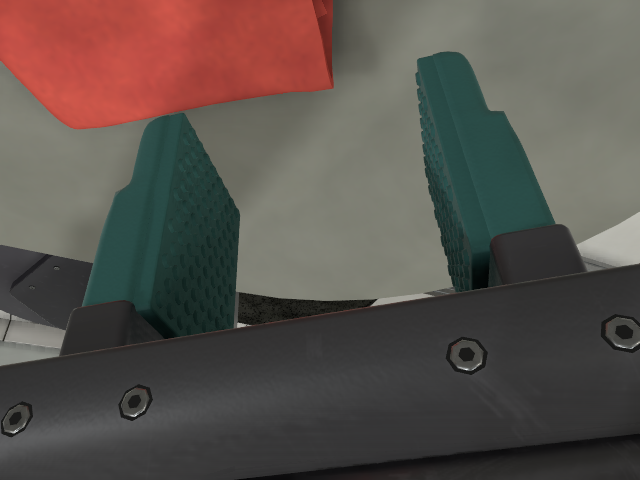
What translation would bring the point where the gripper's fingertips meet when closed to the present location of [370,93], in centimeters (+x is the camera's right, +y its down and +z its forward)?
(2.7, -5.2, 13.7)

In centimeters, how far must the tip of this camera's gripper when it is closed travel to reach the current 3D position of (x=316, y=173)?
18.0

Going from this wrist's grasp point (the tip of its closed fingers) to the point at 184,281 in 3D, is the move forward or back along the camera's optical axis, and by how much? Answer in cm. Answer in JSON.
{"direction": "back", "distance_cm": 2.8}

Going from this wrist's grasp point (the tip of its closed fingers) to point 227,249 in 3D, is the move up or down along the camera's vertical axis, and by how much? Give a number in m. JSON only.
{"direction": "down", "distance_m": 0.026}

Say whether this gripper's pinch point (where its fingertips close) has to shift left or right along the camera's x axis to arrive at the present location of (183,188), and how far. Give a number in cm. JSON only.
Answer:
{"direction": "left", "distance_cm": 2.8}

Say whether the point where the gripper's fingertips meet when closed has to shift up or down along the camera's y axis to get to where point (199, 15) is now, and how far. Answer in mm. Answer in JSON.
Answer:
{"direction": "up", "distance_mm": 67}

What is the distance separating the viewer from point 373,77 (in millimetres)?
259

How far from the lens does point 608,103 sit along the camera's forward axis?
0.281 m

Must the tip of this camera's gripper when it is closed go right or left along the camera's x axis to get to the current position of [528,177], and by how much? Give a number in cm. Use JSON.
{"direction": "right", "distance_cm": 3.5}

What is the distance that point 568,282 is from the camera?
0.065 metres

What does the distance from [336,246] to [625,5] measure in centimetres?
21.4

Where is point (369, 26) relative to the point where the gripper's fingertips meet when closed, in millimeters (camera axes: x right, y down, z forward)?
(24, -75, 109)

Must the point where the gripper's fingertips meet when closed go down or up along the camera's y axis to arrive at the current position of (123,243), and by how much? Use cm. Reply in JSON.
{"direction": "down", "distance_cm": 2.4}

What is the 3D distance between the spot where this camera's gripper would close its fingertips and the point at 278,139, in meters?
0.162

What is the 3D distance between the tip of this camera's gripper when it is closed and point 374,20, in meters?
0.134

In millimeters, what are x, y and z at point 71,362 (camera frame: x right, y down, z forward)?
(-36, 18, 75)

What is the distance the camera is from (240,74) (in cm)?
22.6

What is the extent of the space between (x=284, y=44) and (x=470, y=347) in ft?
0.611

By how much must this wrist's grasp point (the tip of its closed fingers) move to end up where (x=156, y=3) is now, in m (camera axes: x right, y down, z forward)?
(-0.063, -0.070, 0.074)

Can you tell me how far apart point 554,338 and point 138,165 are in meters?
0.087
